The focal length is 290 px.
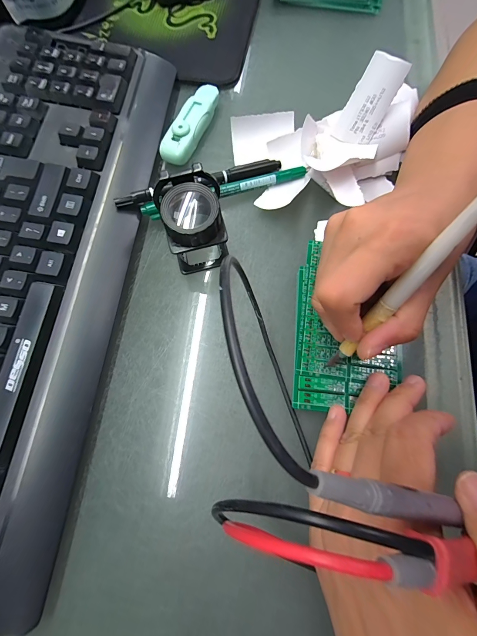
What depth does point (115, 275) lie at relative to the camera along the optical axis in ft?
0.70

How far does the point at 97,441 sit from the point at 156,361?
0.06m

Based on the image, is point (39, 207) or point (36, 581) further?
point (39, 207)

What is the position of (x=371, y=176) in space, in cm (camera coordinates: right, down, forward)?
(11.3, -12.1, 24.4)

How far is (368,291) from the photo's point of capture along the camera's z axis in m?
0.14

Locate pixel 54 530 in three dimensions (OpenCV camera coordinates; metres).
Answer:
(-0.112, 0.129, 0.173)

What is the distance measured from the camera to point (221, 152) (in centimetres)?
26.9

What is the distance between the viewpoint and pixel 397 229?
0.446 ft

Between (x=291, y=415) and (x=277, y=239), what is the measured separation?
0.14m

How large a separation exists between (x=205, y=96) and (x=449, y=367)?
0.31 metres

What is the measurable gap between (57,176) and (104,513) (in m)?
0.24

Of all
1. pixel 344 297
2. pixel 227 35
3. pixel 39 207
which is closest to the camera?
pixel 344 297

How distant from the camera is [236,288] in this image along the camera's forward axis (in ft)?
0.73

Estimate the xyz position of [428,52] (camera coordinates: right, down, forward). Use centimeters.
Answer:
(20.0, -28.0, 30.0)

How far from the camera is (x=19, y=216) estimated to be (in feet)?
0.67

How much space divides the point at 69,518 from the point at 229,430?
11.1cm

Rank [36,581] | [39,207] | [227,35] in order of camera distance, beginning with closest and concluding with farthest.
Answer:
[36,581] → [39,207] → [227,35]

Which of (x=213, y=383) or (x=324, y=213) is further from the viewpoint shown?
(x=324, y=213)

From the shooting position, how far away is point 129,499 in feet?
0.59

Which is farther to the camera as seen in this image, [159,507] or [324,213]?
[324,213]

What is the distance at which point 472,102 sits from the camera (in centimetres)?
19.4

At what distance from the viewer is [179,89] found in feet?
0.95

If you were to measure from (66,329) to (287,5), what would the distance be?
0.42 metres
